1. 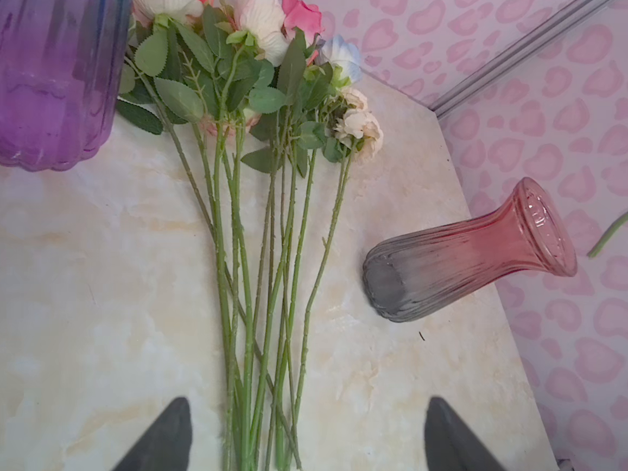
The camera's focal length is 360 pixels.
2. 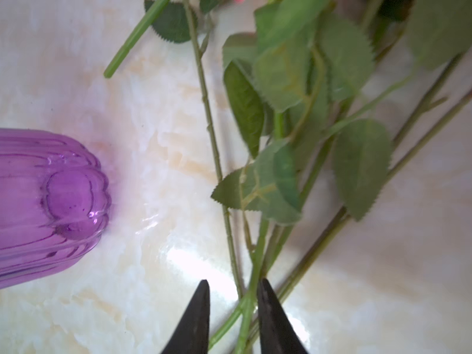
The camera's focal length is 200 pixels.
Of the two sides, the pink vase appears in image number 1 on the right.
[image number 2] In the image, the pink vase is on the left.
